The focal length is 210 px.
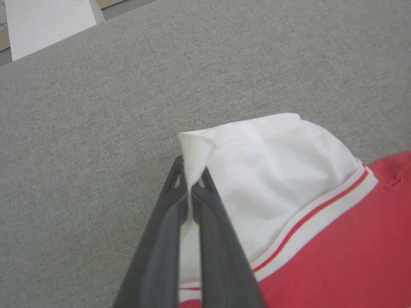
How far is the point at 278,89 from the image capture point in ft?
0.59

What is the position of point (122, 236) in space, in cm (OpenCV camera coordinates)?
(-6.1, 6.1, 15.0)

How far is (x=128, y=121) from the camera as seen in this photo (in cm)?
17.1

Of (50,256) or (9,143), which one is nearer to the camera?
(50,256)

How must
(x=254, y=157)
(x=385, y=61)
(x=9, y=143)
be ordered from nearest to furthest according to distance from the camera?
(x=254, y=157), (x=9, y=143), (x=385, y=61)

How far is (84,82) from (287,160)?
0.614 ft

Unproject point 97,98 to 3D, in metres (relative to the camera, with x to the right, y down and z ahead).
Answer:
(-0.097, -0.050, 0.177)

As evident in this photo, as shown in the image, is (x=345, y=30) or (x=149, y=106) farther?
(x=345, y=30)

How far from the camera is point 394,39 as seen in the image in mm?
195

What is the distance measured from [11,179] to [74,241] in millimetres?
81

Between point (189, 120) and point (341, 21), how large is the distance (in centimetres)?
17.2

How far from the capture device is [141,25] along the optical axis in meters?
0.20

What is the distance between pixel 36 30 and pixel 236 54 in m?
0.56

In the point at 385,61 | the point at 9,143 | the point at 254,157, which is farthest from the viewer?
the point at 385,61

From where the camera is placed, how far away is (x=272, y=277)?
14.5 centimetres

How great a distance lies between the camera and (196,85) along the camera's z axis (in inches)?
7.08

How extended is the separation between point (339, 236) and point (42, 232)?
0.721ft

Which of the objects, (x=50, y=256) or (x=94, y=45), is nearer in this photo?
(x=50, y=256)

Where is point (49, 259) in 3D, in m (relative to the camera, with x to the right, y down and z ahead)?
(-0.119, 0.082, 0.146)

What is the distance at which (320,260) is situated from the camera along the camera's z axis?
15.0cm

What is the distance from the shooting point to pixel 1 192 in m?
0.16

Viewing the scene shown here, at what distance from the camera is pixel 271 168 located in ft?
0.48

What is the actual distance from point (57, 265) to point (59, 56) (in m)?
0.20
